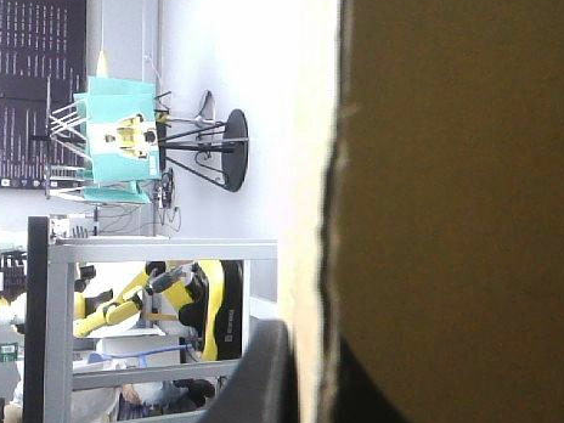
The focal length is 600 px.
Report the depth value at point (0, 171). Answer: 451 centimetres
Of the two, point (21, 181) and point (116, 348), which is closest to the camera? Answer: Point (116, 348)
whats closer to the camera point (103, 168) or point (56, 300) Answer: Point (56, 300)
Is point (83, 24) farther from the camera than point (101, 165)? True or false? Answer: True
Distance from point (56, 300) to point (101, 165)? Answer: 179 centimetres
